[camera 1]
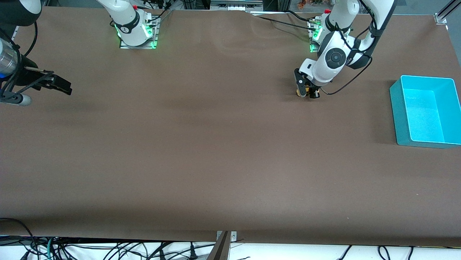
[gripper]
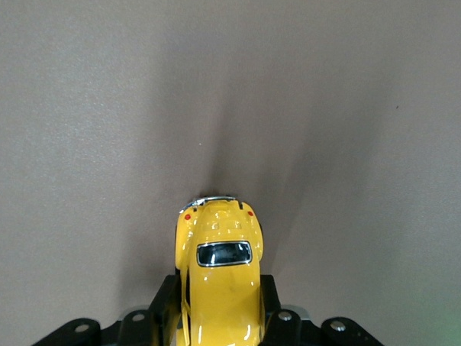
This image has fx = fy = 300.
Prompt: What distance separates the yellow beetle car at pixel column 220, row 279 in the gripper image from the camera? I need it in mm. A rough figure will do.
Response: It's about 129 mm away.

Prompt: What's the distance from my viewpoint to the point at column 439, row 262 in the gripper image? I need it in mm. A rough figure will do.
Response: It's about 196 mm away.

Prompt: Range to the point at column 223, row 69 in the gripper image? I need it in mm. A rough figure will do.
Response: Depth: 154 mm.

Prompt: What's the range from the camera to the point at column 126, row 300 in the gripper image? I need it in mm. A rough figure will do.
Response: About 163 mm.

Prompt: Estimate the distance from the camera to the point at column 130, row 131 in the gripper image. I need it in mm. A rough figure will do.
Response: Close to 151 mm.

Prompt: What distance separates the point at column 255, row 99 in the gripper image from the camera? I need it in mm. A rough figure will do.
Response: 159 mm.

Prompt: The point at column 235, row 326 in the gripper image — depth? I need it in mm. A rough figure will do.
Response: It's roughly 127 mm from the lens.

